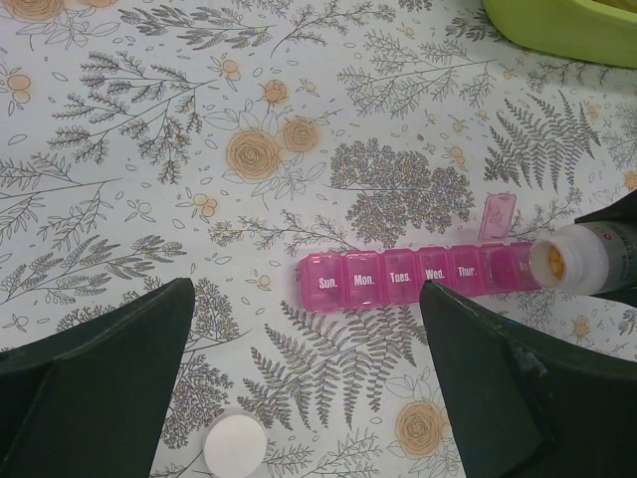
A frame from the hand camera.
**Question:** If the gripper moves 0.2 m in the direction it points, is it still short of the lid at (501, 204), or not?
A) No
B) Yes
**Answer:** A) No

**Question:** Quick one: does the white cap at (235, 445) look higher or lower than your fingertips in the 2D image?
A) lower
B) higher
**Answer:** A) lower

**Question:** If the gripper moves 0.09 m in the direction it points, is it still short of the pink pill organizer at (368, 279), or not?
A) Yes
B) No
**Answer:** B) No

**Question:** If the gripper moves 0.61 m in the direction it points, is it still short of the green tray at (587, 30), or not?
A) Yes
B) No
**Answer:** B) No

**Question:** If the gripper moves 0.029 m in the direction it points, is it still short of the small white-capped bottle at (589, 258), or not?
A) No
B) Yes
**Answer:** B) Yes

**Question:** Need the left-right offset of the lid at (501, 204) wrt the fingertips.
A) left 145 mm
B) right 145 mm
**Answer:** B) right 145 mm

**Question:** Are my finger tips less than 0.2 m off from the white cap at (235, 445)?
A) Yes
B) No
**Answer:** A) Yes

